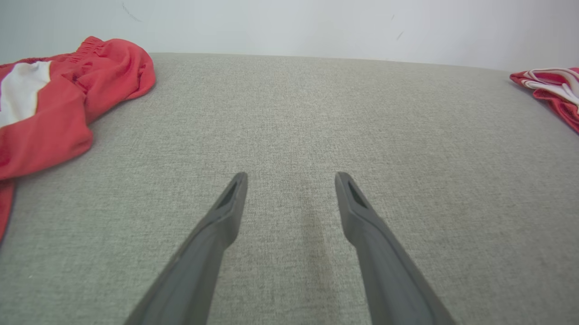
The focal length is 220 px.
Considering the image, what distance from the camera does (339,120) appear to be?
0.201m

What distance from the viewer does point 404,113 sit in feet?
0.712

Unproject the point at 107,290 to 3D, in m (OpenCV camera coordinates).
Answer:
(-0.090, 0.068, 0.106)

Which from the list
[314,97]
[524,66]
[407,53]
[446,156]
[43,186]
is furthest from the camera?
[524,66]

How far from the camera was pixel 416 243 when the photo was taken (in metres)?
0.130

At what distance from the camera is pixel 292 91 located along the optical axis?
0.236 meters

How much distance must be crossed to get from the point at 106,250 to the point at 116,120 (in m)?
0.122

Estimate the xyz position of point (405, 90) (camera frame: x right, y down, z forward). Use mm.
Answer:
(138, -77, 256)

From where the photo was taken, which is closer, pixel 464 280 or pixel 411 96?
pixel 464 280

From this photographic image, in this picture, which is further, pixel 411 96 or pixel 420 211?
pixel 411 96

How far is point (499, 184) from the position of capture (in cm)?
16.2

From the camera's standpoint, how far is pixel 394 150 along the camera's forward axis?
179 millimetres

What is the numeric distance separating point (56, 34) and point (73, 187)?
511 mm

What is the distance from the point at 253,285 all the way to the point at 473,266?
4.95 inches

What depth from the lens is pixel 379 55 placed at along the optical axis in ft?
1.758

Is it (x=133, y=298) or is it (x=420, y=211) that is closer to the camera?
(x=133, y=298)

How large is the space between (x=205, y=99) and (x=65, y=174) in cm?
12.3

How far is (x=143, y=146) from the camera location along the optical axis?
170 mm

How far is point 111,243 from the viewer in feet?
0.395

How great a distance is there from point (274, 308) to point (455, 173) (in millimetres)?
160

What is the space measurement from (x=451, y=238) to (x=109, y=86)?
0.293 metres

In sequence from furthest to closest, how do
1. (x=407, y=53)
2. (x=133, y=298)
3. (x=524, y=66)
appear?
(x=524, y=66) → (x=407, y=53) → (x=133, y=298)

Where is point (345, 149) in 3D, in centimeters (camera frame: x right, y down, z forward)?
(4.6, -0.5, 17.6)
